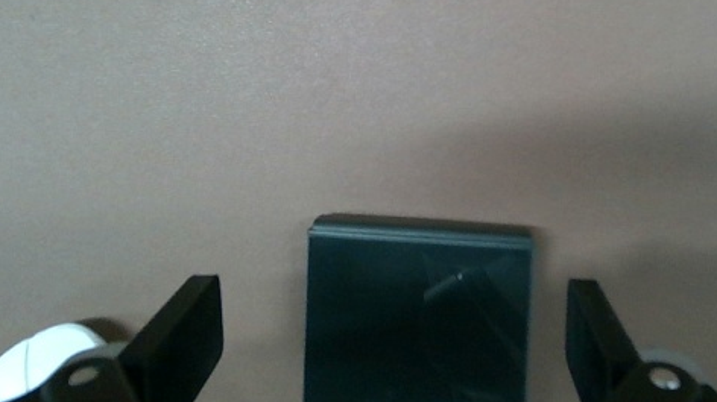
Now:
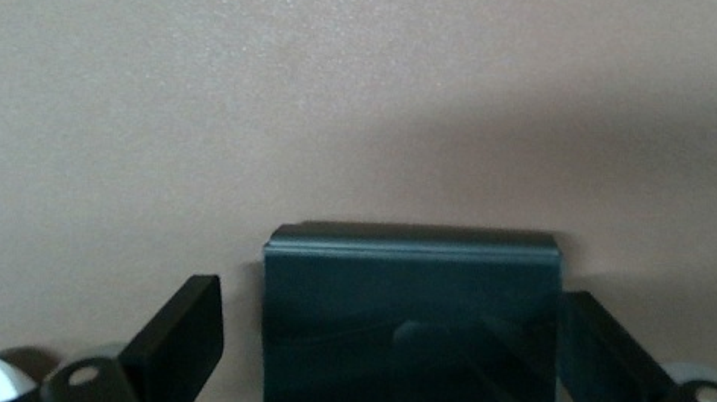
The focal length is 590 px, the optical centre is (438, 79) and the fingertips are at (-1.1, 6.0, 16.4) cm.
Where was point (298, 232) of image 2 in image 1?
[335, 220]
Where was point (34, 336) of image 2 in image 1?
[107, 308]
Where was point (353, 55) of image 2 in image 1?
[377, 77]
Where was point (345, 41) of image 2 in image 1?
[370, 65]
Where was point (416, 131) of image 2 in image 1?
[429, 141]
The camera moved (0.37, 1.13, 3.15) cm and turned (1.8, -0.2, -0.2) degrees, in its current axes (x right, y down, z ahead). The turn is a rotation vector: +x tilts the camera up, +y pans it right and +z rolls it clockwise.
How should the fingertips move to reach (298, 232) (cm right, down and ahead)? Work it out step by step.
Match in image 1: (335, 220)
Lens distortion: small
With the camera's turn undone = (335, 220) rotated by (-1.8, 0.2, 0.2) degrees = (336, 239)
Parallax in x = 336 - 298 = 38 px
Pixels from centre = 336 - 438 = -102 px
Depth = (focal length · move right - pixels from centre · move ahead) / parallax = (590 · 0.37 - (-102) · 3.15) / 38 = (218.3 - (-321.3)) / 38 = 539.6 / 38 = 14.2 cm
Right of the camera = (x - centre x) · depth / focal length = (298 - 438) · 14.2 / 590 = -3.4 cm
Down from the camera = (y - centre y) · depth / focal length = (232 - 79) · 14.2 / 590 = 3.7 cm
From the fingertips = (right, down, depth) - fingertips = (-3.4, 3.7, 14.2) - (-1.1, 6.0, 16.4) = (-2.3, -2.3, -2.2) cm
Between the fingers? no
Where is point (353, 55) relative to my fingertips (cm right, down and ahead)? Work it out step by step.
Match in image 1: (377, 77)
Lens distortion: small
With the camera's turn undone = (377, 77) rotated by (-1.8, 0.2, 0.2) degrees = (379, 95)
Parallax in y = 95 - 55 = 40 px
Pixels from centre = 95 - 79 = 16 px
Depth = (focal length · move down - pixels from centre · move ahead) / parallax = (590 · 1.13 - 16 · 3.15) / 40 = (666.7 - 50.4) / 40 = 616.3 / 40 = 15.4 cm
Right of the camera = (x - centre x) · depth / focal length = (353 - 438) · 15.4 / 590 = -2.2 cm
Down from the camera = (y - centre y) · depth / focal length = (55 - 79) · 15.4 / 590 = -0.6 cm
From the fingertips = (right, down, depth) - fingertips = (-2.2, -0.6, 15.4) - (-1.1, 6.0, 16.4) = (-1.1, -6.6, -1.0) cm
Between the fingers? no
